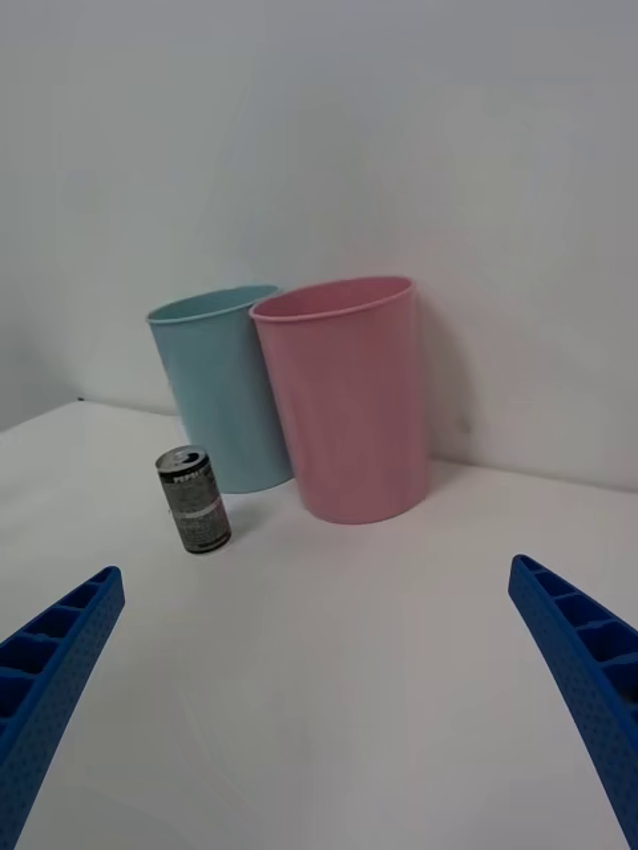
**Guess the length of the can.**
11.2 cm.

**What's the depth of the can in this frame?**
51.4 cm.

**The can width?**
5.1 cm.

